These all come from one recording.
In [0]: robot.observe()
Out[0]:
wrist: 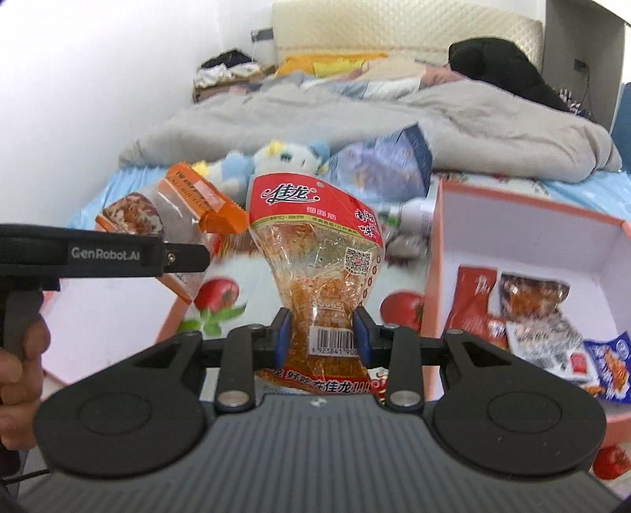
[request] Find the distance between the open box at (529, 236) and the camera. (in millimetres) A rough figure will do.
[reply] 355 millimeters.
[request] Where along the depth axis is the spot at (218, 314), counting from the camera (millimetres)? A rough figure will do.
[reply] 368 millimeters.
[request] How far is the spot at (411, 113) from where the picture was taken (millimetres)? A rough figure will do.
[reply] 731 millimeters.
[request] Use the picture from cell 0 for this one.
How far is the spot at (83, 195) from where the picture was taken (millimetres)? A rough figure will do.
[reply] 963 millimeters.
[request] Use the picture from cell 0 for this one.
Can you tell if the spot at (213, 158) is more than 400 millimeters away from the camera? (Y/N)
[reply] Y.
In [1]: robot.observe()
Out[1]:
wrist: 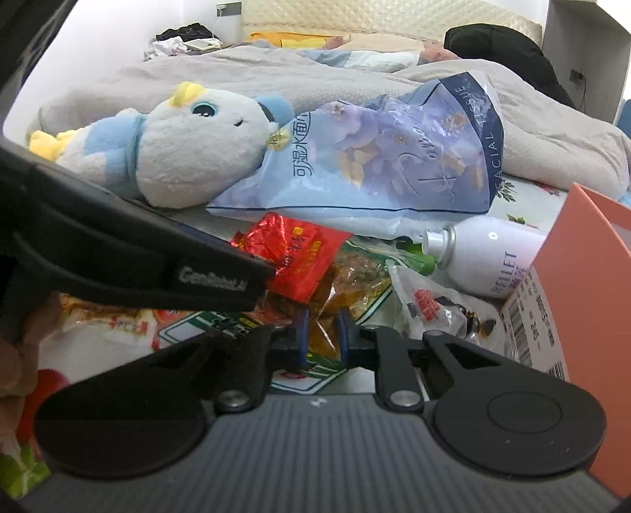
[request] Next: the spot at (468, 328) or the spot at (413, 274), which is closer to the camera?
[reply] The spot at (468, 328).
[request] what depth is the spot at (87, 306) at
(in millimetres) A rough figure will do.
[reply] 164 millimeters.
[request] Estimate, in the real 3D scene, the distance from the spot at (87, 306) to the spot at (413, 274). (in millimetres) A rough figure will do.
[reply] 228 millimeters.
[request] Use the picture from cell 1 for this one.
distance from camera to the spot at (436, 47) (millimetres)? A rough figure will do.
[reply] 694 millimeters.
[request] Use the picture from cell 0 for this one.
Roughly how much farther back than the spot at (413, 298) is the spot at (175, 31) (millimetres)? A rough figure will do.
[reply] 897 millimeters.
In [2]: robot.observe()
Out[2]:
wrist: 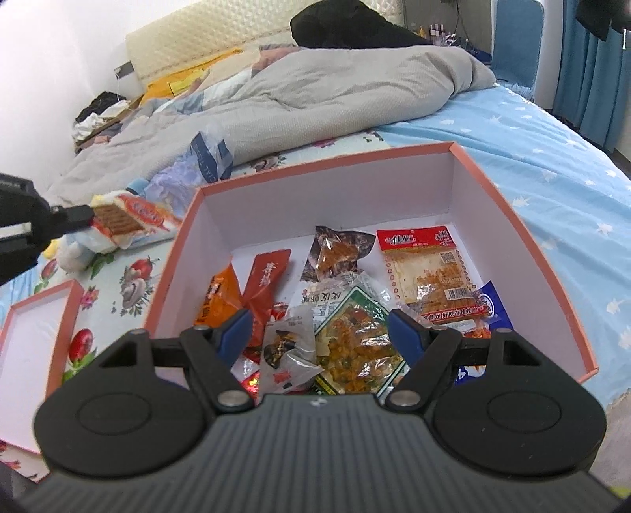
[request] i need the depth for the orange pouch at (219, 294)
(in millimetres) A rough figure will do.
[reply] 270 millimeters.
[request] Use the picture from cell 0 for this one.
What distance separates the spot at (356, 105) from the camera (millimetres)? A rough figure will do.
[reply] 786 millimeters.
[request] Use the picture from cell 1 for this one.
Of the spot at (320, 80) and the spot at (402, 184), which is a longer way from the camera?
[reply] The spot at (320, 80).
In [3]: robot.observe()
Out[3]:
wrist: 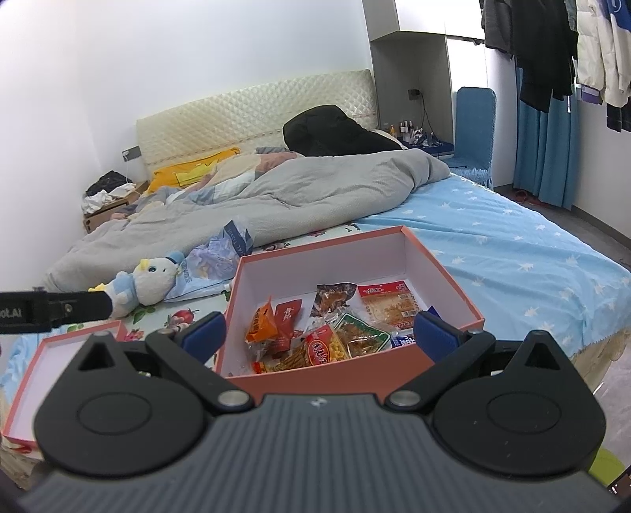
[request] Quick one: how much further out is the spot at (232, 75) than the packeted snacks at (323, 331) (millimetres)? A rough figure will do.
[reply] 1415 millimeters.
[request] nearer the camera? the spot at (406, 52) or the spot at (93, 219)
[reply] The spot at (93, 219).
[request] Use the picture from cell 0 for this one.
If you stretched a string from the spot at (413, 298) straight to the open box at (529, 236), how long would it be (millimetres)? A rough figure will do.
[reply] 205 millimeters.
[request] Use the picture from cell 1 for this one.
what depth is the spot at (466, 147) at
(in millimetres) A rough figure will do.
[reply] 204 millimeters.
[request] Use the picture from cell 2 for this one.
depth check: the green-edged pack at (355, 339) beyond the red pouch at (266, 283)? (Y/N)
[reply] N.
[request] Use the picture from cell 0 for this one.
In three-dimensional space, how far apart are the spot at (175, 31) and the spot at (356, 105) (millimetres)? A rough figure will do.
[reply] 1410 millimeters.
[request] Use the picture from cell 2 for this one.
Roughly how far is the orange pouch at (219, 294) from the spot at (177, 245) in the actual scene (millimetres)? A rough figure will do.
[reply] 79 millimeters.
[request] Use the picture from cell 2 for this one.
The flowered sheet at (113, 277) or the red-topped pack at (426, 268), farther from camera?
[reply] The flowered sheet.
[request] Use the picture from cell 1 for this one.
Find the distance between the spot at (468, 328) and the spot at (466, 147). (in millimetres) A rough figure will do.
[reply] 146 millimeters.
